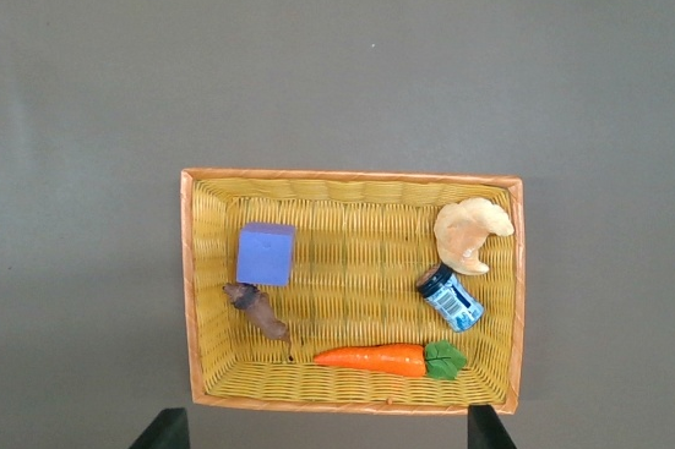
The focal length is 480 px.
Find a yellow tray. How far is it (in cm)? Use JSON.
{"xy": [365, 241], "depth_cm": 60.8}
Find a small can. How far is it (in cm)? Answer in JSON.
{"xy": [439, 284], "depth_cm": 56.9}
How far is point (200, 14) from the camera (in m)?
0.589
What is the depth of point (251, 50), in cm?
59.3
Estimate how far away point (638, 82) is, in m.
0.591
